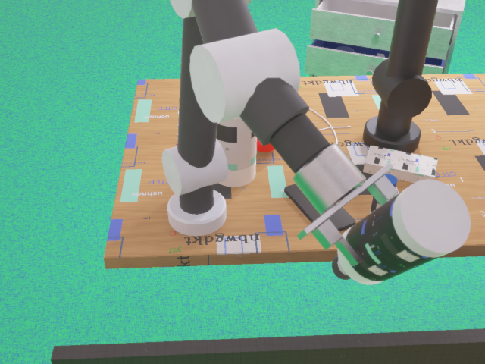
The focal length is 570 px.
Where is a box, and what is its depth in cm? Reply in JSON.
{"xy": [402, 164], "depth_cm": 114.5}
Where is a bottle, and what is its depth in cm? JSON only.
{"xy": [405, 233], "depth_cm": 46.5}
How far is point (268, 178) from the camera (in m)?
1.143
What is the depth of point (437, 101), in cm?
139.9
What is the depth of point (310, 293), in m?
2.029
